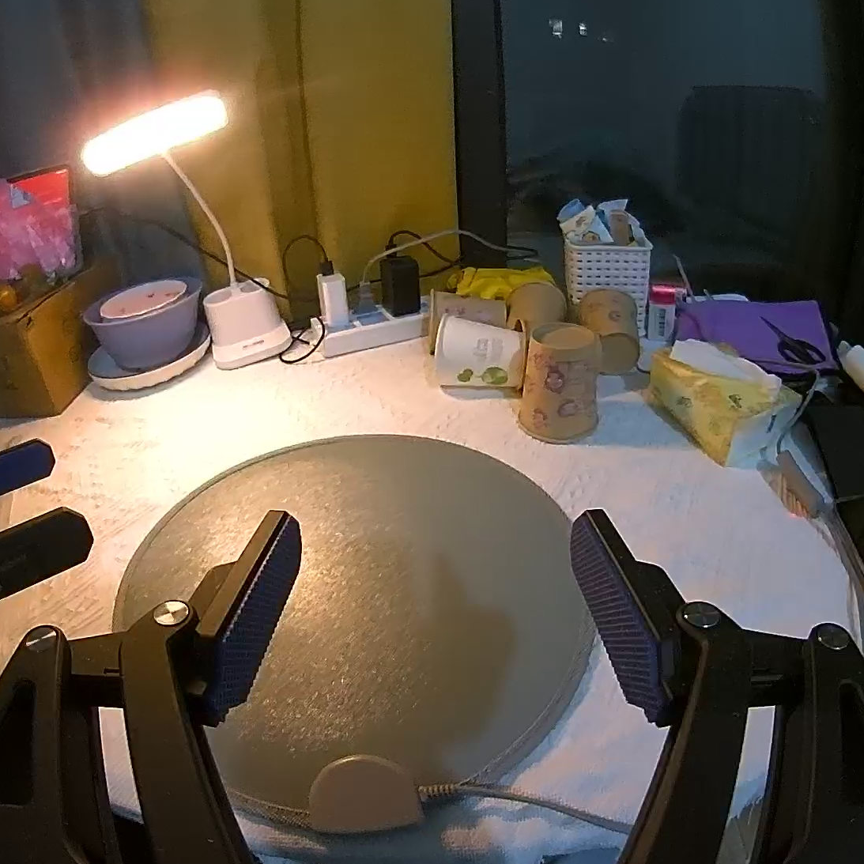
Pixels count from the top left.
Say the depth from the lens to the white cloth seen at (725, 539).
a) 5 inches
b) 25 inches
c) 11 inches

c

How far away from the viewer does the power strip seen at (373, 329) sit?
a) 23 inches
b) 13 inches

a

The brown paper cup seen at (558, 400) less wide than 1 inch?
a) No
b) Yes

a

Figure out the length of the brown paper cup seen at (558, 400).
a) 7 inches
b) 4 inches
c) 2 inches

b

